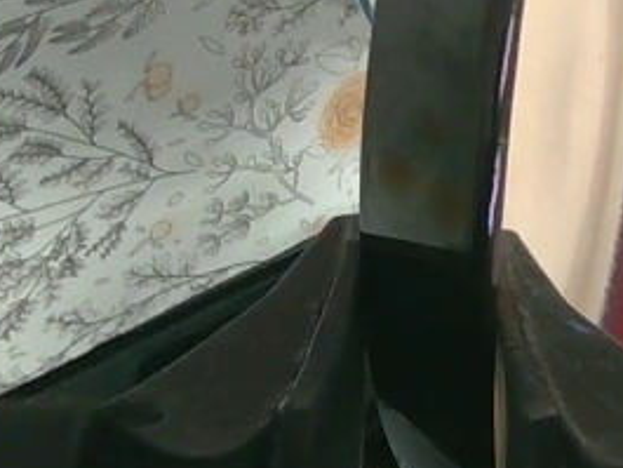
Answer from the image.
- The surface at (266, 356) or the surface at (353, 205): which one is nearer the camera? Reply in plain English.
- The surface at (266, 356), I think.
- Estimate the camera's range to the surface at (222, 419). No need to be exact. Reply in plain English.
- Roughly 8 cm from the viewpoint.
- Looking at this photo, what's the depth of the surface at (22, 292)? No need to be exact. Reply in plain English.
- Somewhere near 33 cm.
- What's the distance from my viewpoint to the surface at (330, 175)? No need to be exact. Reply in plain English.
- The camera is 41 cm from the surface at (330, 175).
